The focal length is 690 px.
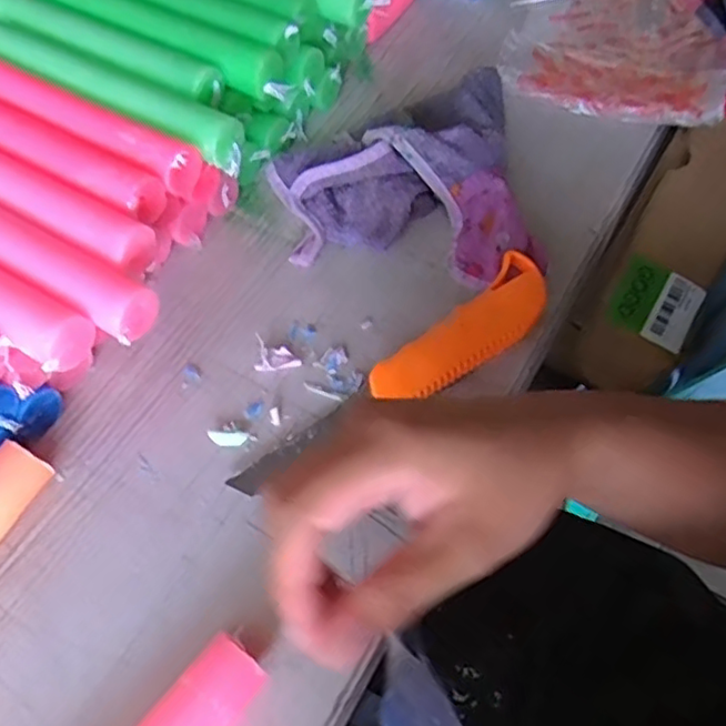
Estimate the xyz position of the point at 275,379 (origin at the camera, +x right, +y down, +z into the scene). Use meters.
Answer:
(-0.049, 0.009, 0.385)

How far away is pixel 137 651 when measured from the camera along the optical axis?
0.318m

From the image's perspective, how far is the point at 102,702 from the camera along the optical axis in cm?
30.9

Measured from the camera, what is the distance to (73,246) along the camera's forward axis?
34.6 centimetres

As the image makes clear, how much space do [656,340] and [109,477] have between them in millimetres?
360

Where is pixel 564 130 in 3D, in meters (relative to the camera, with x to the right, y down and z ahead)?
(0.140, -0.162, 0.479)

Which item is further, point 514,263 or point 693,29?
point 693,29

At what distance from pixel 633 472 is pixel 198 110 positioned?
0.985 feet

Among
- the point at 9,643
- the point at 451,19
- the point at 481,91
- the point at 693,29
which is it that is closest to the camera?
the point at 9,643

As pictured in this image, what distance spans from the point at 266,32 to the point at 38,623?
0.351 meters

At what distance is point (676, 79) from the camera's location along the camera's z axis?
1.546 ft

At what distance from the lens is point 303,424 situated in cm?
37.1

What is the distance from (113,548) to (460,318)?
8.50 inches

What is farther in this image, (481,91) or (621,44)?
(621,44)

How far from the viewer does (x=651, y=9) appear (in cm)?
51.3

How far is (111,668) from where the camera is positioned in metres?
0.316

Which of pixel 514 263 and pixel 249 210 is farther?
pixel 249 210

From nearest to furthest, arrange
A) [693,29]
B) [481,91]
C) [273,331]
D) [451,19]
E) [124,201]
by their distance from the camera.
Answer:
[124,201]
[273,331]
[481,91]
[693,29]
[451,19]

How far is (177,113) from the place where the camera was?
389 mm

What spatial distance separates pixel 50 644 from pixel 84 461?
0.092 meters

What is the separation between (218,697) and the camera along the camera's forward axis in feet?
0.929

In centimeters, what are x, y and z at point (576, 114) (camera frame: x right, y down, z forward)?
(14.9, -17.3, 47.8)

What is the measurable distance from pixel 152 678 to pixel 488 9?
0.507m
